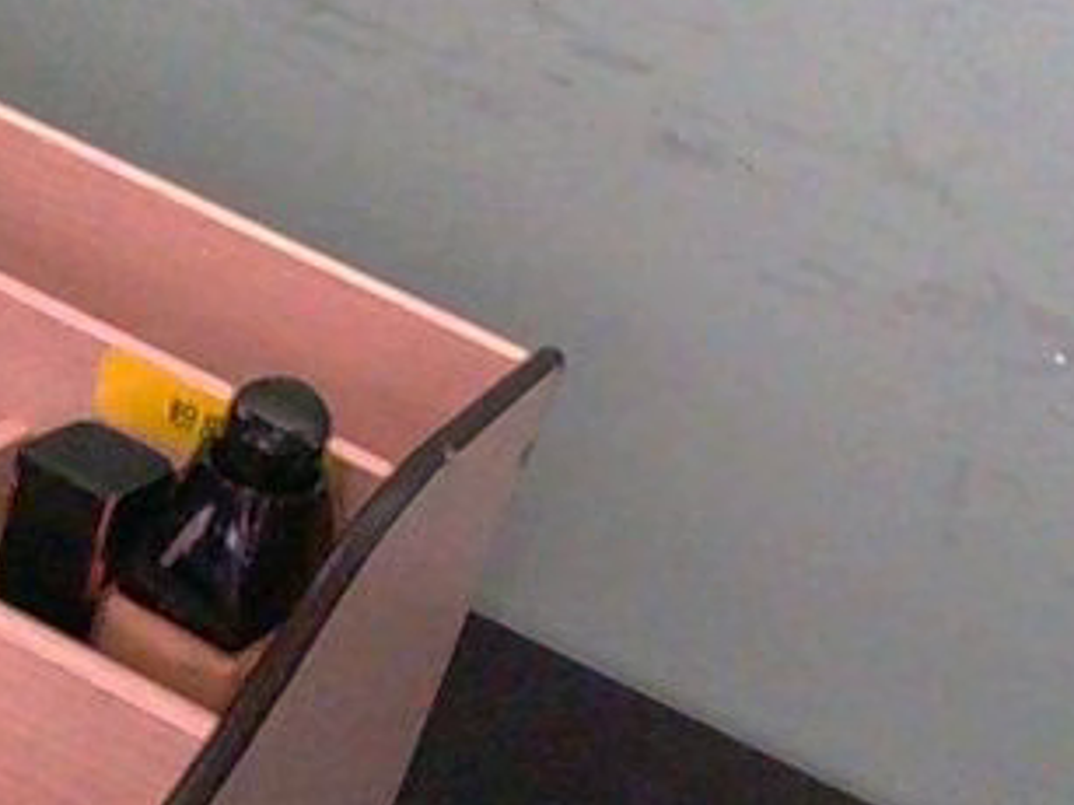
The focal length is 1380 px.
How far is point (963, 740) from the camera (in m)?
0.436
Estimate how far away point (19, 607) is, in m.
0.230
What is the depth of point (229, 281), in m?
0.305
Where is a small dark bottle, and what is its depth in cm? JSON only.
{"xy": [232, 551], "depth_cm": 21.8}
